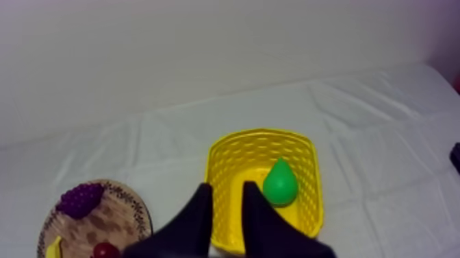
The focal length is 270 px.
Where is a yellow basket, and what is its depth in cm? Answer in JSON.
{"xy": [311, 185], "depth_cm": 41.1}
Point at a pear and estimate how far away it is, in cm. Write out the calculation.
Pixel: (280, 184)
Edges: (268, 174), (296, 196)
Size in the image = sqrt((296 - 268)^2 + (196 - 174)^2) = 36 px
Actual size ≈ 6.4 cm
Depth = focal length * actual size / size in the image = 270 * 6.4 / 36 = 48.0 cm
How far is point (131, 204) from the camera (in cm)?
49.8
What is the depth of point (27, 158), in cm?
63.0
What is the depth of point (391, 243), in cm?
38.5
